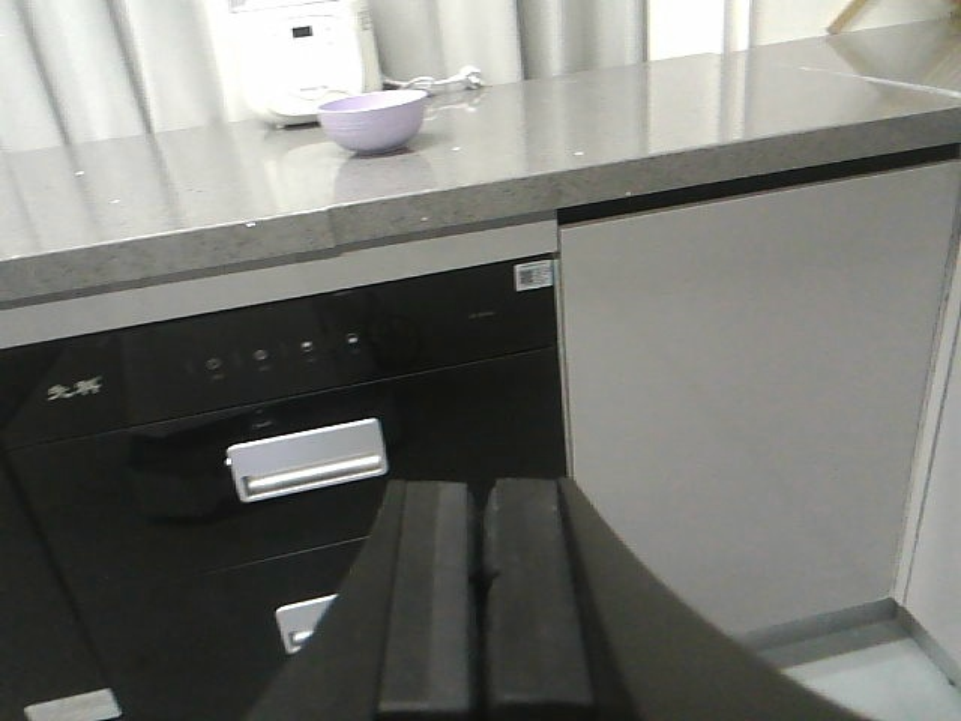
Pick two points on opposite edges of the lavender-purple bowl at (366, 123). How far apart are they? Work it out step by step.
Actual size: about 11.5 cm
Opposite edges: (324, 128), (422, 117)
Size in pixels = sqrt((422 - 324)^2 + (128 - 117)^2) = 99 px
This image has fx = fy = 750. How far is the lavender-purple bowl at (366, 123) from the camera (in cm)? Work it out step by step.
Depth = focal length * actual size / size in pixels = 750 * 11.5 / 99 = 87.1 cm
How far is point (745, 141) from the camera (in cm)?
75.6
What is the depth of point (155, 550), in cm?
84.6
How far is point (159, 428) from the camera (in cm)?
78.9
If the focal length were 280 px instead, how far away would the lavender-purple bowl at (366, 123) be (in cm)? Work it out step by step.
Depth = focal length * actual size / size in pixels = 280 * 11.5 / 99 = 32.5 cm
